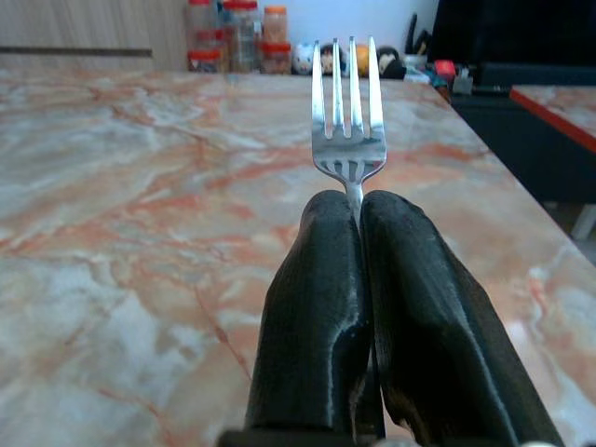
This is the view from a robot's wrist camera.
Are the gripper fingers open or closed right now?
They're closed, pinching the item between them.
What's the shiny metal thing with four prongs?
It's a fork.
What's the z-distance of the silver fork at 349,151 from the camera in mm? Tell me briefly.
121 millimetres from the camera.
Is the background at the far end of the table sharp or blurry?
Blurry
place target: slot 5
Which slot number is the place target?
Slot 5
